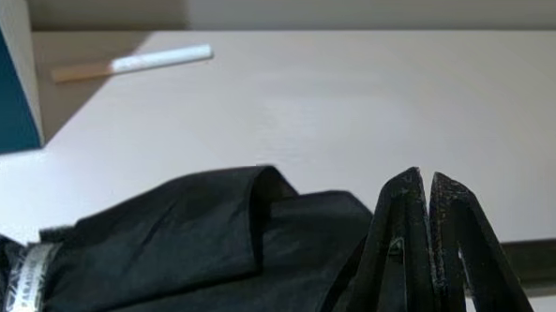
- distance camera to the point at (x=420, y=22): 44.1 centimetres
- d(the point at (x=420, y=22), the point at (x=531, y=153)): 14.2 centimetres
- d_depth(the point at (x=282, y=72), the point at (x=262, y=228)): 13.0 centimetres
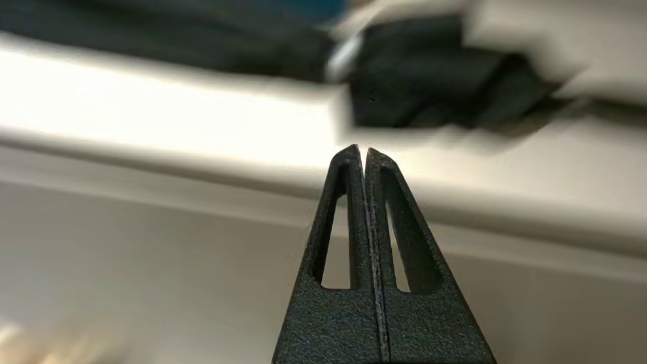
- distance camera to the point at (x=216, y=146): 28.6 centimetres
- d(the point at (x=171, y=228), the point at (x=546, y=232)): 27.3 centimetres
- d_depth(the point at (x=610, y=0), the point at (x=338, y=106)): 14.5 centimetres
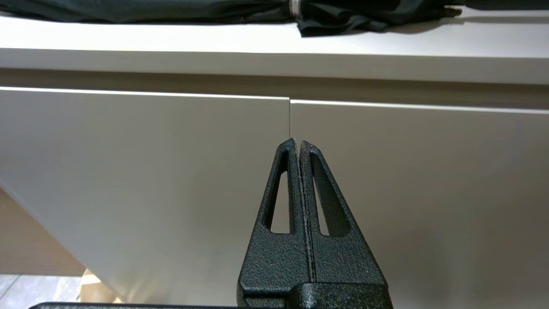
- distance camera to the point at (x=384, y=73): 26.5 centimetres
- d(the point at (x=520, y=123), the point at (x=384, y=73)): 14.2 centimetres
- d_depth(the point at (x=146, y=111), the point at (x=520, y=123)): 6.4 centimetres
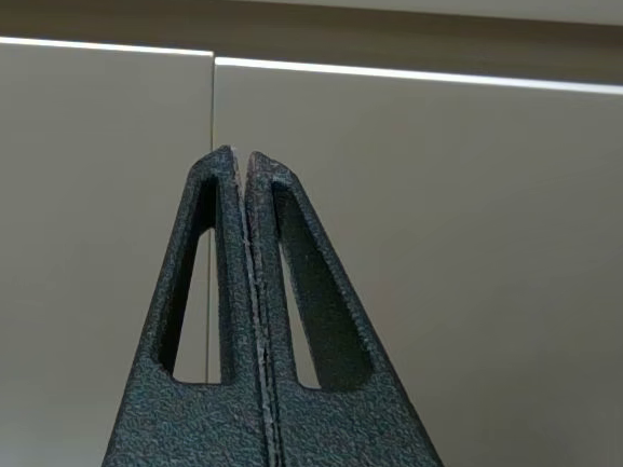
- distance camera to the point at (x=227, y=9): 28.5 centimetres
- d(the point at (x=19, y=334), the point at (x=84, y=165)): 16.0 centimetres
